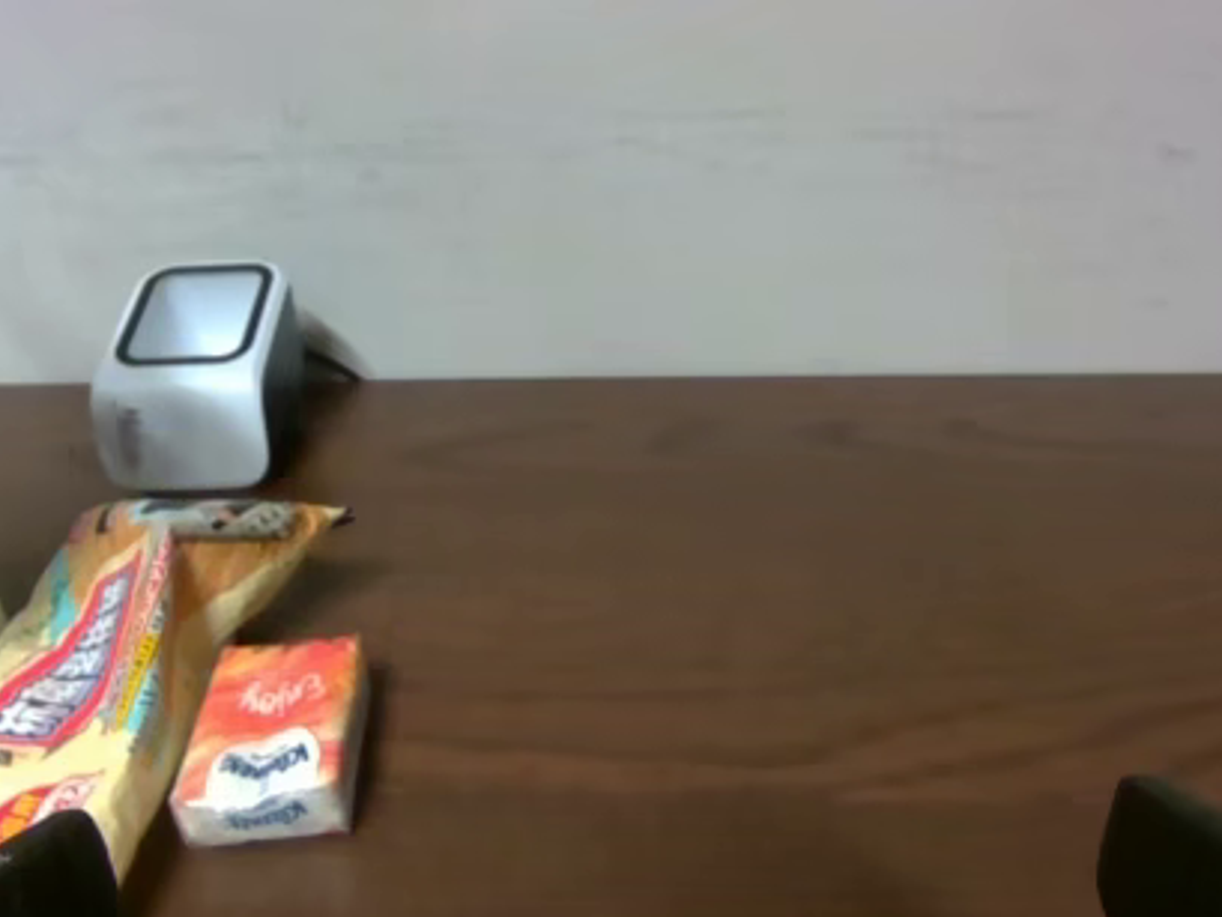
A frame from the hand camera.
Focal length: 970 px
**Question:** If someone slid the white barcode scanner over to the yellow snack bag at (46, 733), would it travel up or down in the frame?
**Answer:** Down

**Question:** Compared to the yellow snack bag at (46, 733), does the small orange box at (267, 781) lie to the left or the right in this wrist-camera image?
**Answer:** Right

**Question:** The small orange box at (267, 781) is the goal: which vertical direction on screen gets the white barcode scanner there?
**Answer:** Down

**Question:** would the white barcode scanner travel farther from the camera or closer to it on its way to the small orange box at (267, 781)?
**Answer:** Closer

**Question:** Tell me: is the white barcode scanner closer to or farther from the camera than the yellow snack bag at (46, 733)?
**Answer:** Farther

